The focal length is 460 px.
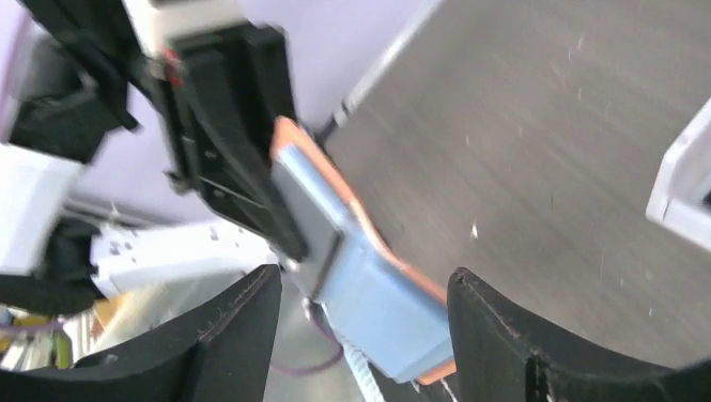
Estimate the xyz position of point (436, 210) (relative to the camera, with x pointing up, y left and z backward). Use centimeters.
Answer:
(-1.2, -10.3, -58.0)

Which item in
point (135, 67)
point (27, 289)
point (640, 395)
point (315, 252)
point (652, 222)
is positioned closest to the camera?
point (640, 395)

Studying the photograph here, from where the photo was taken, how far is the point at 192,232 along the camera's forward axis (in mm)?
520

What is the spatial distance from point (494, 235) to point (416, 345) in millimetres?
319

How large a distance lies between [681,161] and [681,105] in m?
0.112

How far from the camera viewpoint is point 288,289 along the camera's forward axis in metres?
0.719

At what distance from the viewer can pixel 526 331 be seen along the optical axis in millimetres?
87

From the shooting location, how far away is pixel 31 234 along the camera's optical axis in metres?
0.410

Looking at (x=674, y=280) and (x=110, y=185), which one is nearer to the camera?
(x=674, y=280)

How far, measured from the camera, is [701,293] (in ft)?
1.210

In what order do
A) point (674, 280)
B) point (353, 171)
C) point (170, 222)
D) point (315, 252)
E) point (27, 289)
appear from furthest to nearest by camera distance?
point (170, 222), point (353, 171), point (27, 289), point (674, 280), point (315, 252)

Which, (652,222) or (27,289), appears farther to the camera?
(27,289)

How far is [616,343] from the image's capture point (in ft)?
1.309

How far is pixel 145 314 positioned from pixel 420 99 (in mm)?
702

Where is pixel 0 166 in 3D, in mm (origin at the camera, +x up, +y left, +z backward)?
(25, 262, -348)

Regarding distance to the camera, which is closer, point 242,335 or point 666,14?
point 242,335

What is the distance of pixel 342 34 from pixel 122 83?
50.2cm

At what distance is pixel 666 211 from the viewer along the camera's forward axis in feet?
1.216

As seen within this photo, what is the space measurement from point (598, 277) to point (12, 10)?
2.190ft

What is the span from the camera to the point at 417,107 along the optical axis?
0.660 m

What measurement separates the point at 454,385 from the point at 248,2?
0.580 metres

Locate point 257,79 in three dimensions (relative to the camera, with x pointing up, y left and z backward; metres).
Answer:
(0.065, 0.053, -0.255)

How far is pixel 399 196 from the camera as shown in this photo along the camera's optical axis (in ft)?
2.069
